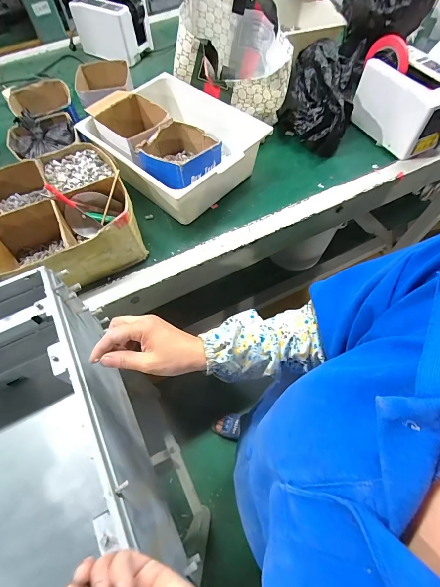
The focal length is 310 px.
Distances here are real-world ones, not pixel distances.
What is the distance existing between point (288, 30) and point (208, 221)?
3.045ft

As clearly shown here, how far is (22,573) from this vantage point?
0.436 metres

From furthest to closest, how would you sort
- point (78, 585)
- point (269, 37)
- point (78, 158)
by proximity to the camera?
point (269, 37) > point (78, 158) > point (78, 585)

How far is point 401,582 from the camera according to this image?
0.143 m

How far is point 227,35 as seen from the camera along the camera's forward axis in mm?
792

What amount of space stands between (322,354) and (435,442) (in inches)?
8.36

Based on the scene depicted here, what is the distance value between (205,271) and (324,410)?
0.472m

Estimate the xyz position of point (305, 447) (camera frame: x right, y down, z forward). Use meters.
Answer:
(0.063, 0.114, 0.235)

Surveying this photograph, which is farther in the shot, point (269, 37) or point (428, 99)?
point (269, 37)

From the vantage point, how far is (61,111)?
71.7cm

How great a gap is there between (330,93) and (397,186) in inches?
11.05

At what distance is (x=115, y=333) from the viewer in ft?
1.092

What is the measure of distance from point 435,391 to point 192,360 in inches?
9.07

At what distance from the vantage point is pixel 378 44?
711mm

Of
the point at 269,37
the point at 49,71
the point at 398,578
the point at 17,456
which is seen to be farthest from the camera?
the point at 49,71

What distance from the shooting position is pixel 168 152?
0.714 metres

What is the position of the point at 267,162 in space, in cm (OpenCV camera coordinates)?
(11.9, -33.6, 79.0)

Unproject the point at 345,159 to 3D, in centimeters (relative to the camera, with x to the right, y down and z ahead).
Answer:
(31.6, -34.1, 78.9)

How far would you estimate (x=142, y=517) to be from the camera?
0.335m

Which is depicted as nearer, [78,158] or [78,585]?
[78,585]

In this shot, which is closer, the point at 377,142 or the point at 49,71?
the point at 377,142

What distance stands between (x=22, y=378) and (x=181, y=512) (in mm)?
863

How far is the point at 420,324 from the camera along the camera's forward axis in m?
0.217
